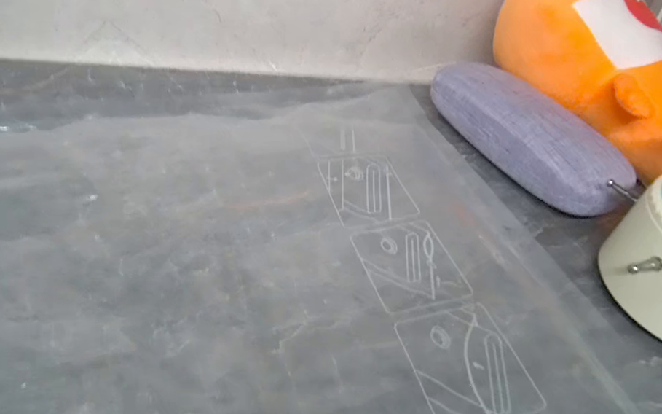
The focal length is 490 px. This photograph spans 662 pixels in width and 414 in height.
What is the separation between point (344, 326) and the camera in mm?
230

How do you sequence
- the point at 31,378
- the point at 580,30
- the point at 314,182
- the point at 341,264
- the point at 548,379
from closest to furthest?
the point at 31,378 < the point at 548,379 < the point at 341,264 < the point at 314,182 < the point at 580,30

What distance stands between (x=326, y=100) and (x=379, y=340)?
0.699 feet

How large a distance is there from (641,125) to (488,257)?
138 millimetres

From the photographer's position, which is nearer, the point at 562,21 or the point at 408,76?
the point at 562,21

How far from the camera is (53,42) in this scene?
16.43 inches

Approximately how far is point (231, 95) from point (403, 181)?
14.8 cm

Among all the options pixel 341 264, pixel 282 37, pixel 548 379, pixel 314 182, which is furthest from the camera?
pixel 282 37

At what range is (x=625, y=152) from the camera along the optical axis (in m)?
0.329

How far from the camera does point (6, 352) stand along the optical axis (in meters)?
0.198

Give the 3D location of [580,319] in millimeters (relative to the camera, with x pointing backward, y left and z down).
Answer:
(-254, -128, 55)

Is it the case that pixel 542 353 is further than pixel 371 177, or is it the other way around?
pixel 371 177

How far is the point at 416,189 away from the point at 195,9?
0.241 metres

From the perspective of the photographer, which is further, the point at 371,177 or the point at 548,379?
the point at 371,177

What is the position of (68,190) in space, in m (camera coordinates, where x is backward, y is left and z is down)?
(-0.276, 0.150, -0.008)

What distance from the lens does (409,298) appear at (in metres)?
0.249

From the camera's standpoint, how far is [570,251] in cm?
29.3

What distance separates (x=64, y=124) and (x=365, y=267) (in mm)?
221

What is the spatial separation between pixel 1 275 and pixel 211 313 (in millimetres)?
102

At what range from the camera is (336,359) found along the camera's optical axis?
216 millimetres

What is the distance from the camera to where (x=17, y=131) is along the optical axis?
310mm

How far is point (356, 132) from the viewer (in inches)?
14.27

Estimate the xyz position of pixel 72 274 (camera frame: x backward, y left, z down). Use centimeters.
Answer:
(-23.2, 12.6, 3.1)
